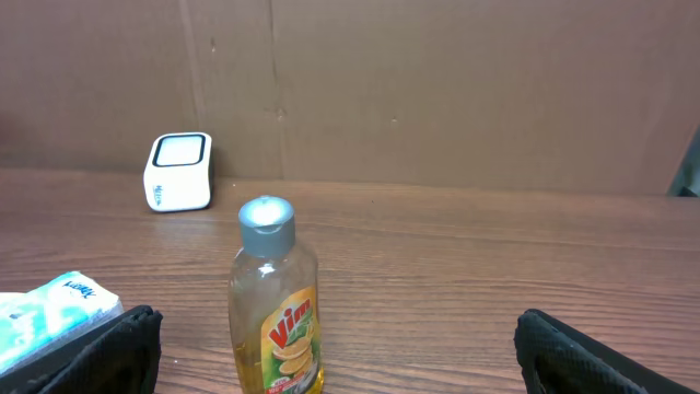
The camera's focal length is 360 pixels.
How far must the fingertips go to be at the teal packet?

Around 19.4 centimetres, I'd say.

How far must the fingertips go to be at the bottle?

Around 12.1 centimetres, I'd say.

